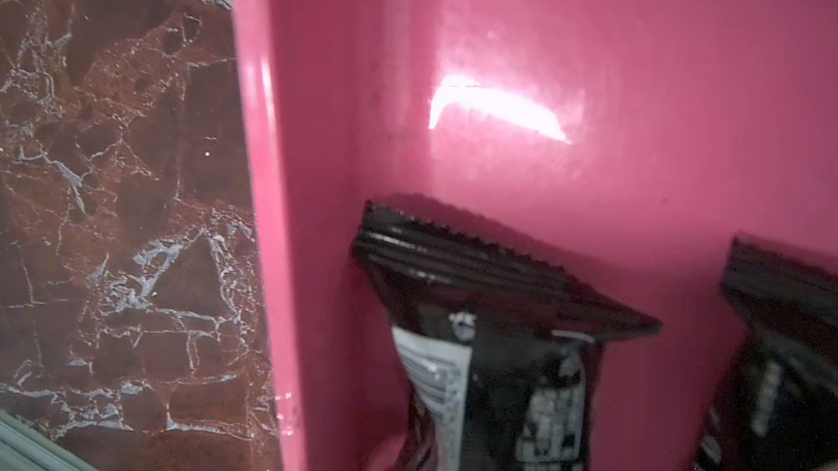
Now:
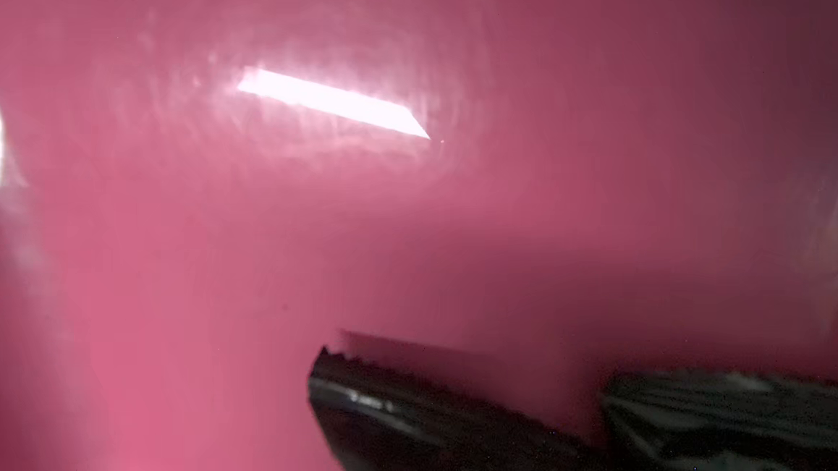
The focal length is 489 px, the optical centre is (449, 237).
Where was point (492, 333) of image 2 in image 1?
out of view
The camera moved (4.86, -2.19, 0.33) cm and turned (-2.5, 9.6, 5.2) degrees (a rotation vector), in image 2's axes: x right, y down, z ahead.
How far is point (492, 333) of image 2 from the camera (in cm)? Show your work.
Match in image 1: out of view, so can't triangulate
Depth by eye: about 8.1 cm
